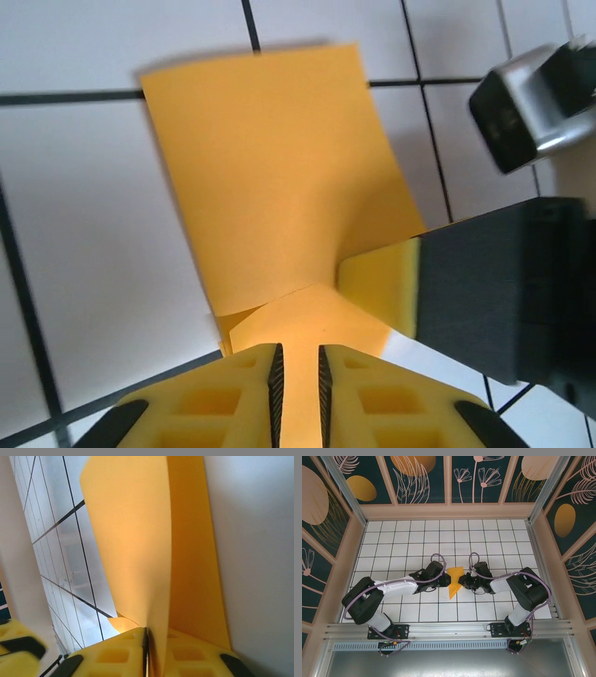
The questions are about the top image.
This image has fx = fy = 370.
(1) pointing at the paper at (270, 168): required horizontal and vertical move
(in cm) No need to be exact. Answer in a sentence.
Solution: Relative to where the gripper currently aims, the paper at (270, 168) lies 1cm left and 3cm up.
